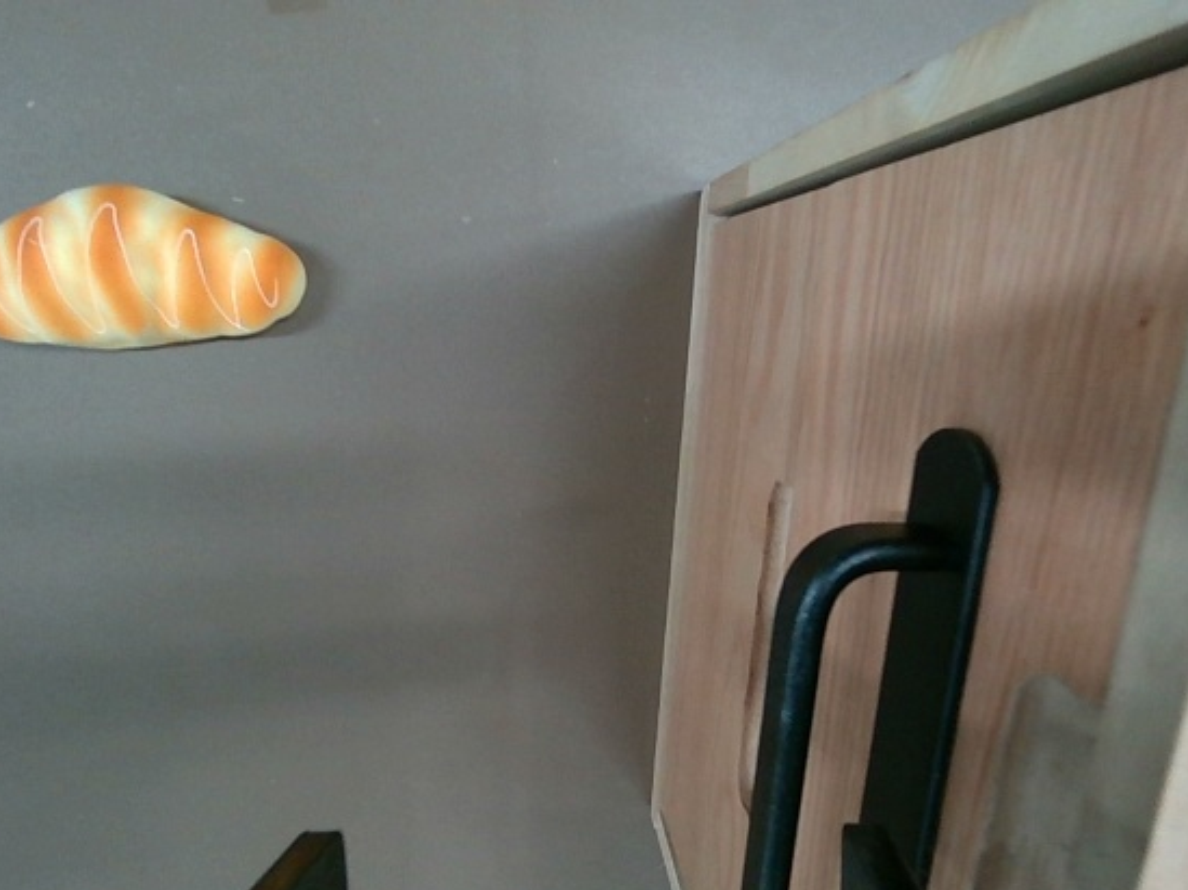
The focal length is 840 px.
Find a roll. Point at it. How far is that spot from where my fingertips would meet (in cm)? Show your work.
Where the fingertips would meet: at (589, 801), depth ≈ 16.3 cm
Roll: at (120, 265), depth ≈ 32.9 cm
Ahead = object depth - fingertip depth = 32.9 - 16.3 = 16.6 cm
Right of the fingertips ≈ -19.7 cm
Down from the fingertips ≈ -15.8 cm
Distance = √(ahead² + right² + down²) = √(16.6² + (-19.7)² + (-15.8)²) = 30.2 cm
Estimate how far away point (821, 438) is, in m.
0.248
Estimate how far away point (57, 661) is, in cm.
40.2
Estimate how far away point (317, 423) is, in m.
0.392
